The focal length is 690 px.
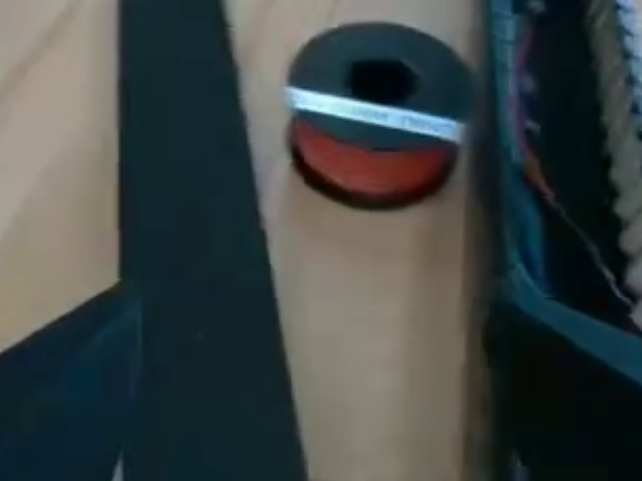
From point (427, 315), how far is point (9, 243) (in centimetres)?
14.3

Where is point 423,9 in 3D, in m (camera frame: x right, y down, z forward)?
(0.046, -0.105, 0.312)

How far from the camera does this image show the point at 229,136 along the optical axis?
254 millimetres

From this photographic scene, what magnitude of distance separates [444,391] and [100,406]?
0.148 meters

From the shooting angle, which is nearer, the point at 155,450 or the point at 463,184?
the point at 155,450

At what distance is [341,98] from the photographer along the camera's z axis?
0.243 meters

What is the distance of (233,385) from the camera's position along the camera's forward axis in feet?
0.664

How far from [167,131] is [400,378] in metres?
0.122

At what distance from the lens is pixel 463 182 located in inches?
10.22

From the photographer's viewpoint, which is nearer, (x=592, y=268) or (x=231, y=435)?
(x=231, y=435)

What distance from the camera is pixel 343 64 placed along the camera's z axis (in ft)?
0.813

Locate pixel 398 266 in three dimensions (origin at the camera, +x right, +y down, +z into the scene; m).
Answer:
(0.026, 0.009, 0.238)

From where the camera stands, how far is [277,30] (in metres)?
0.297

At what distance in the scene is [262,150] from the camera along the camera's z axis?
10.25 inches

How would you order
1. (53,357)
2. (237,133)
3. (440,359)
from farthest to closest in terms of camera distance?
(237,133)
(440,359)
(53,357)

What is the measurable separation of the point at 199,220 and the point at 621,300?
138 mm

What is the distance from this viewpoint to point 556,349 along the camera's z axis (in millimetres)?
88

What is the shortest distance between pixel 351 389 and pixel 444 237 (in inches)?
2.61

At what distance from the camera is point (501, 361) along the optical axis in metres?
0.103

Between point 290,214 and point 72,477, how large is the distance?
0.174 m

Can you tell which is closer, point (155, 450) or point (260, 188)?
point (155, 450)

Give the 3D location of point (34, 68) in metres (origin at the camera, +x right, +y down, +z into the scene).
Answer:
(-0.119, -0.071, 0.274)

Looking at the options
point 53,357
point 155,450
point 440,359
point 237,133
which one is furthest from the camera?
point 237,133
